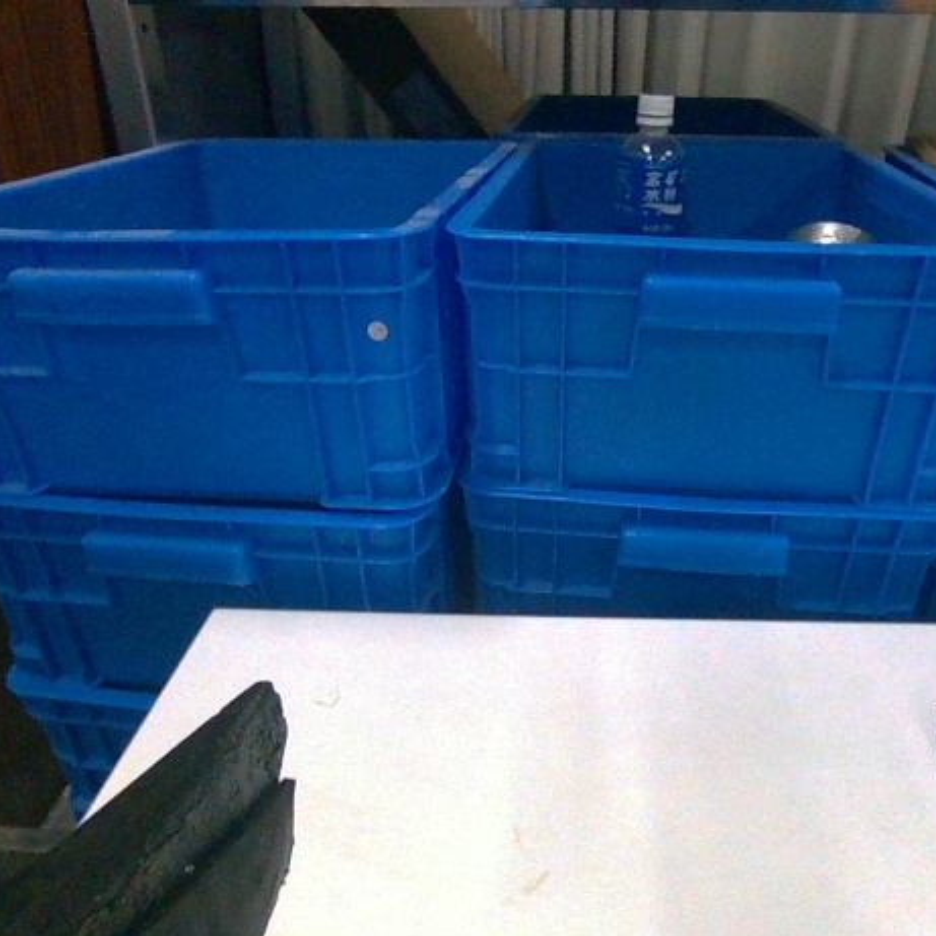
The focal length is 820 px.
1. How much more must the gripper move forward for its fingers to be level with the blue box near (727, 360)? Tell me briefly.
Approx. 0.361 meters.
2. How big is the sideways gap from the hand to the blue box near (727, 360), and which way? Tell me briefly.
Around 0.091 meters right.
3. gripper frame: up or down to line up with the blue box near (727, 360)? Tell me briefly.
You'd move down.
